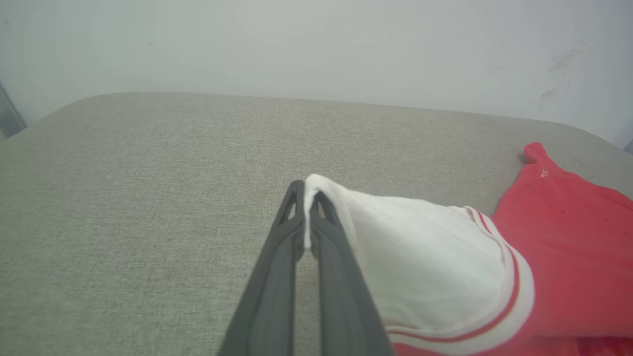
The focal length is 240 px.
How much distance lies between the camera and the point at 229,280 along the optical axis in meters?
0.172

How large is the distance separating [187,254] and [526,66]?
2.846 ft

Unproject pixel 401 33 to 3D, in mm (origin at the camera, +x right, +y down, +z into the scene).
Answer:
(196, -316, 555)

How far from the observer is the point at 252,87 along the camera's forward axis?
0.600 m

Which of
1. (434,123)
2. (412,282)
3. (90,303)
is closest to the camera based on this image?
(412,282)

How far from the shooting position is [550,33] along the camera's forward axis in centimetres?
57.6

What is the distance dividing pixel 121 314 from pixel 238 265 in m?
0.077

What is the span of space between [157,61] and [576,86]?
1.137 m

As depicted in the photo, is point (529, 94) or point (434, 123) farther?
point (529, 94)

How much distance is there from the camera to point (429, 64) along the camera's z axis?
0.604 meters

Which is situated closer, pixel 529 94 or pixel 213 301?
pixel 213 301

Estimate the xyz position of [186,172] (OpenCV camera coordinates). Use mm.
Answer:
(-135, 3, 247)

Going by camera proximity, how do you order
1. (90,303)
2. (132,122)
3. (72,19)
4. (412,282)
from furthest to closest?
(72,19) > (132,122) > (90,303) > (412,282)

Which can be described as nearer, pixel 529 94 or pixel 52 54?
pixel 52 54

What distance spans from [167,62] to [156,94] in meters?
0.191

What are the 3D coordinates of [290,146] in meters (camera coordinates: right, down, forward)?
(-0.033, -0.029, 0.302)

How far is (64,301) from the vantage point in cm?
14.8

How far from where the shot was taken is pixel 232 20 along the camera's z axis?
1.678ft

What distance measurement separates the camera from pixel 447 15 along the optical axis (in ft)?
1.771

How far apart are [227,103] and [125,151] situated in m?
0.177

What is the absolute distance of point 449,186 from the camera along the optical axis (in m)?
0.275

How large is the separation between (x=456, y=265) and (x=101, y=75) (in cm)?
78.1

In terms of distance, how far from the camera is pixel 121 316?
0.484 ft
